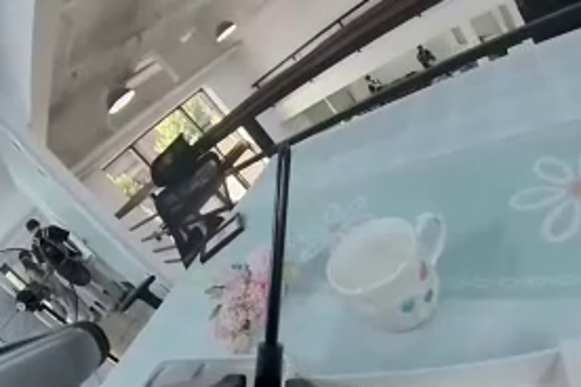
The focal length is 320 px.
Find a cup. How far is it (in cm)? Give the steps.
Position in the image: (384, 263)
Opposite edges: (327, 263), (436, 275)
Size in the image = √((436 − 327)² + (275 − 263)²) = 110 px
Physical size ≈ 11.3 cm
Depth = focal length × physical size ÷ size in the image = 320 × 11.3 ÷ 110 = 32.9 cm
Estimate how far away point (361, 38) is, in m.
0.820
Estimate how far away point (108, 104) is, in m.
4.934
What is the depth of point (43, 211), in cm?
298.6
